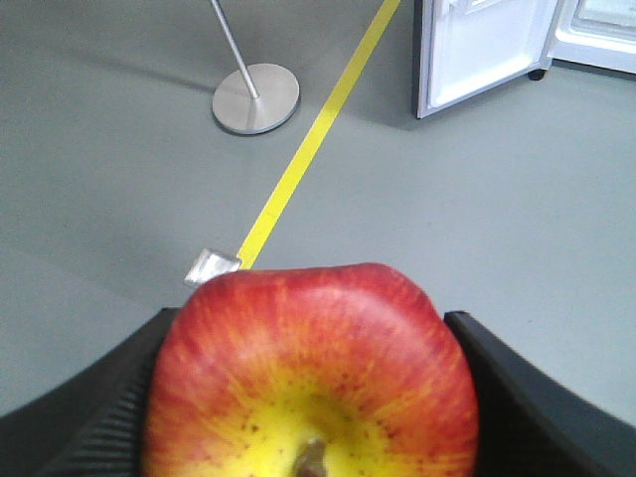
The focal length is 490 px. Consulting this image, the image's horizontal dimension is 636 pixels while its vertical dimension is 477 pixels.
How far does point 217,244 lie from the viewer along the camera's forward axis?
1318mm

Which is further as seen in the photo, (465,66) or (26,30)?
(26,30)

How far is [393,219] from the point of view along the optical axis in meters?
1.271

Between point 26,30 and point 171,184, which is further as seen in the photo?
point 26,30

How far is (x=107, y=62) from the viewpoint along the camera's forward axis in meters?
1.788

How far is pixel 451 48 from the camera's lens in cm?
116.8

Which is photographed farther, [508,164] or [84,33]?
[84,33]

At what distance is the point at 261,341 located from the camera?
9.5 cm

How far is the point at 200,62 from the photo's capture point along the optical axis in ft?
5.584

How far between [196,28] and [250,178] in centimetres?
73.9

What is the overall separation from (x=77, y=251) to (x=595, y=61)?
153.9 centimetres

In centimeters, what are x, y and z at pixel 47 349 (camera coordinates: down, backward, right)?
(32.3, -124.5, -67.8)

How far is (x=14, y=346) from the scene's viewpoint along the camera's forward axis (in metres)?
1.264

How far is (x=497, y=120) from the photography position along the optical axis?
137.1 centimetres

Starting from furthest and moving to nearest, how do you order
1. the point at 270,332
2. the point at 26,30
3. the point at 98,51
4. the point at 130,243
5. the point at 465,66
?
the point at 26,30
the point at 98,51
the point at 130,243
the point at 465,66
the point at 270,332

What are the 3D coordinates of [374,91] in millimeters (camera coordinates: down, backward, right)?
(-395, -1501, 174)

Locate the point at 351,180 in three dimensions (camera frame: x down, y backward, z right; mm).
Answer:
(-113, -1353, 94)

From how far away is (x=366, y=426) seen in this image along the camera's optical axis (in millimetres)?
95

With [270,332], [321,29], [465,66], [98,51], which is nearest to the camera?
[270,332]

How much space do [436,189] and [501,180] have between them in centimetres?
16.4

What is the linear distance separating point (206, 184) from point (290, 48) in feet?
1.909

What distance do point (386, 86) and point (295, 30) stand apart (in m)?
0.430

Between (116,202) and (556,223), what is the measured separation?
1.195 meters
